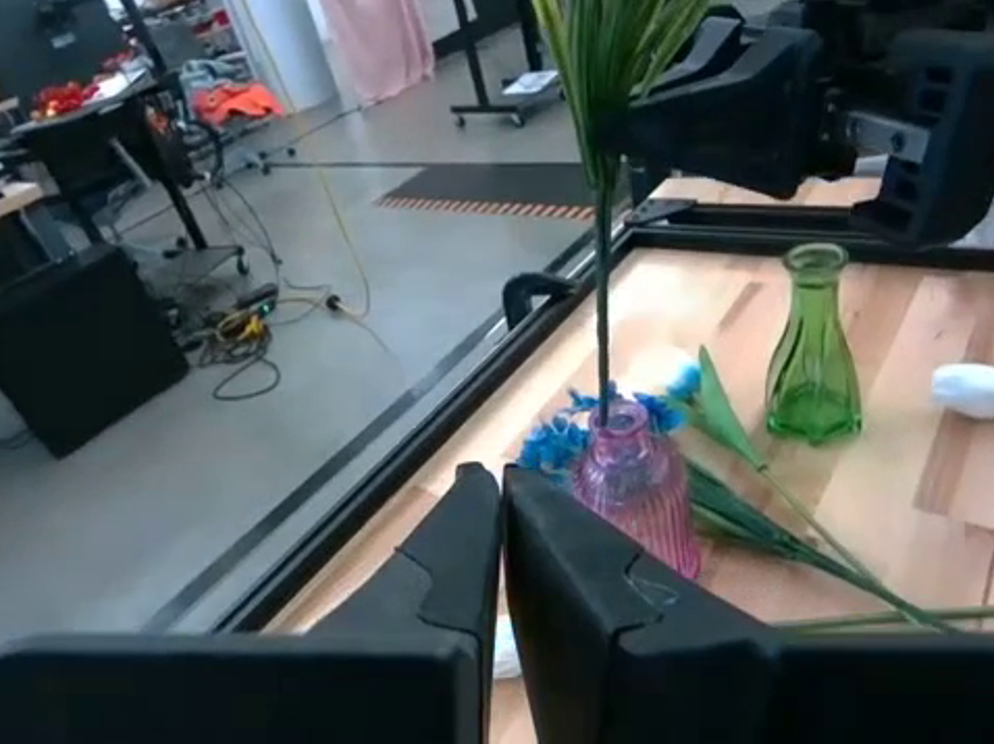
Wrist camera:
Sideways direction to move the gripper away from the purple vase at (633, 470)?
left
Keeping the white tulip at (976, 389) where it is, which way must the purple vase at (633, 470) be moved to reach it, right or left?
right
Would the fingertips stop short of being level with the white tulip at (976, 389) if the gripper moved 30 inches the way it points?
Nope.
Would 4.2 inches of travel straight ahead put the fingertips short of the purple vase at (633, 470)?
Yep.
